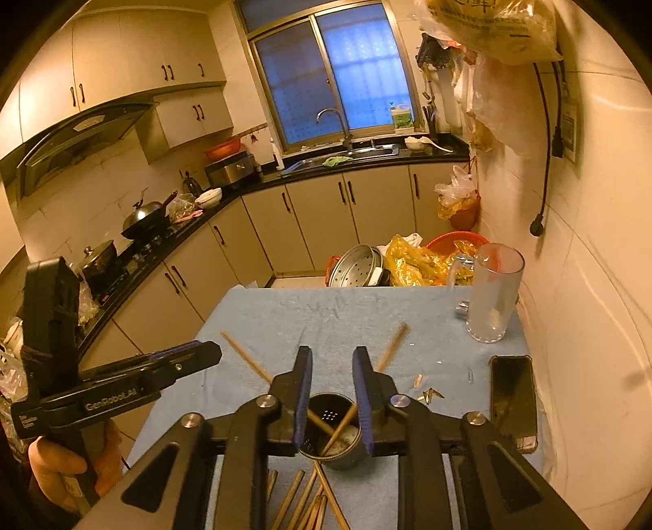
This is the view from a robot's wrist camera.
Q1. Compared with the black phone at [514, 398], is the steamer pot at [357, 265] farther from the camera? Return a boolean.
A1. true

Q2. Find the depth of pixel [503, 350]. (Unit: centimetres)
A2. Its depth is about 33.7 centimetres.

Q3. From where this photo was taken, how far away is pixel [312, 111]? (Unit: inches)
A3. Roughly 64.0 inches.

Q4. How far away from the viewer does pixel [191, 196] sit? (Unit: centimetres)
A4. That's 138.0 centimetres.

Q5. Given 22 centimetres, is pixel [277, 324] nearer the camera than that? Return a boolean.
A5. false

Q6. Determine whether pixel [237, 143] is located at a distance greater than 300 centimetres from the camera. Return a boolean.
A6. false

